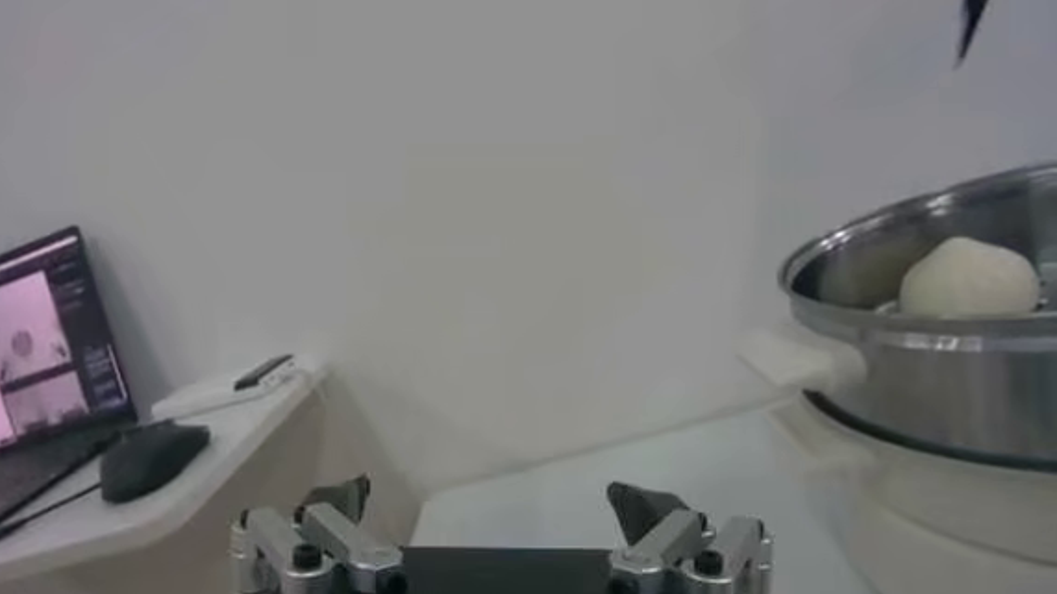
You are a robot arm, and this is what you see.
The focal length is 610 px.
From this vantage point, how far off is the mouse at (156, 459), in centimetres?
About 49.1 centimetres.
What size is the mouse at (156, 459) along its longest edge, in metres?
Maybe 0.092 metres.
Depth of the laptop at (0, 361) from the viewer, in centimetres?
It's roughly 76.3 centimetres from the lens.
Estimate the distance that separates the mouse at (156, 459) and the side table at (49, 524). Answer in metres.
Roughly 0.100 metres in a straight line.
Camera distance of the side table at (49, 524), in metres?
Estimated at 0.486 metres.
